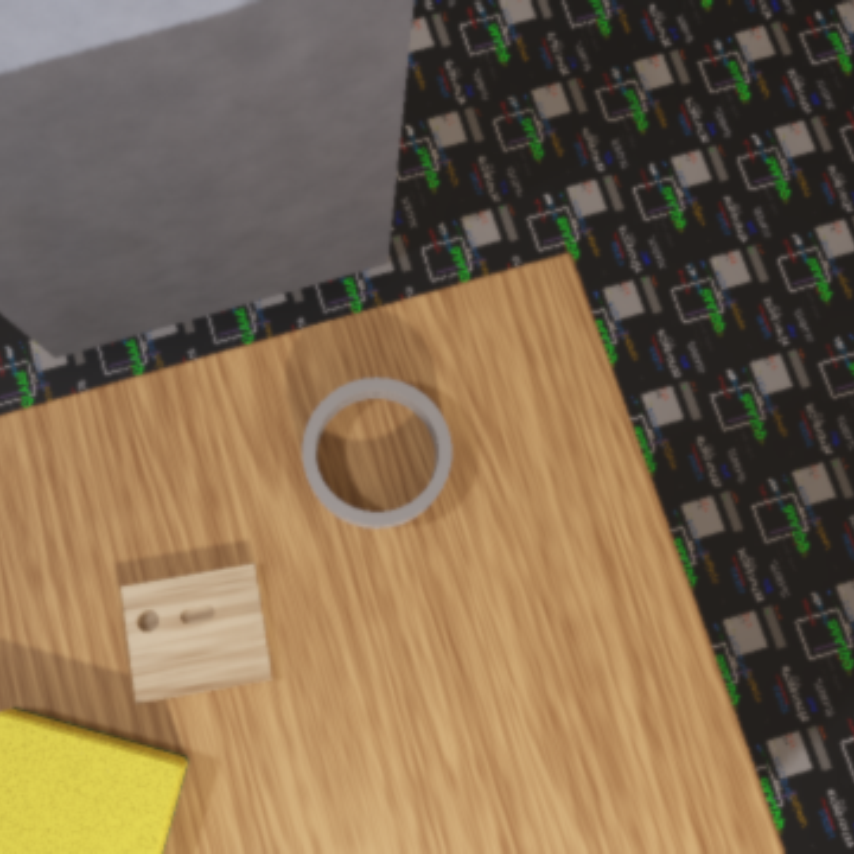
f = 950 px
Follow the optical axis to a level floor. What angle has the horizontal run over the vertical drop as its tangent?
11 deg
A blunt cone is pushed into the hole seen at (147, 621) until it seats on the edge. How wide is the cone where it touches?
14 millimeters
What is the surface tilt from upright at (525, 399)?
90 deg
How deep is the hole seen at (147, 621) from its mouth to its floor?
6 millimeters
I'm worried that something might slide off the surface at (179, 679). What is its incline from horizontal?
0 deg
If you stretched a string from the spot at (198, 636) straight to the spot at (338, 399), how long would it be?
168 millimeters
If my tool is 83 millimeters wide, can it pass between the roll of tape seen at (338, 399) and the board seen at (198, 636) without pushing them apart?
No
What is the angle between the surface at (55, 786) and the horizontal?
0 deg
